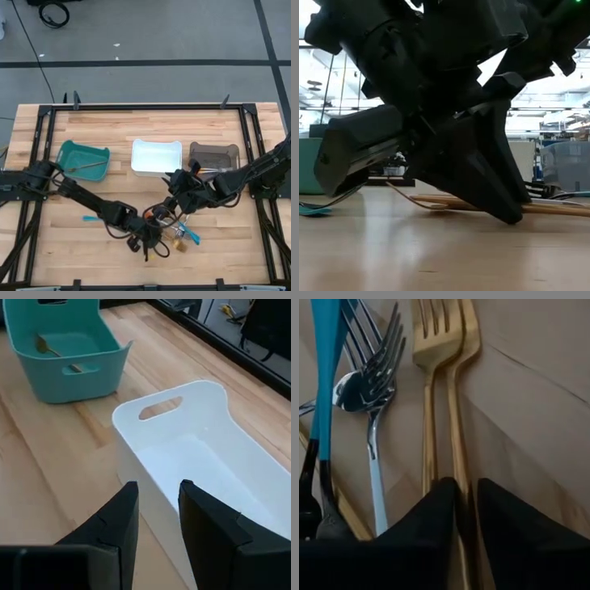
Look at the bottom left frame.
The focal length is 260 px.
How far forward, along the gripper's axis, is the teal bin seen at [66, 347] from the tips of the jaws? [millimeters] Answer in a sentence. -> To be level with the teal bin seen at [66, 347], the gripper must still advance 379 mm.
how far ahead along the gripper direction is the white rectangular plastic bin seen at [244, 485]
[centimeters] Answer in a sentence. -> For the fingertips to be even with the white rectangular plastic bin seen at [244, 485], the arm must advance 17.0 cm.
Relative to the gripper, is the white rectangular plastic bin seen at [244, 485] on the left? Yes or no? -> no
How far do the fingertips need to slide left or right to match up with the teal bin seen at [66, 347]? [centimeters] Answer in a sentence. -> Measured sideways from the fingers, the position of the teal bin seen at [66, 347] is 13.0 cm left.
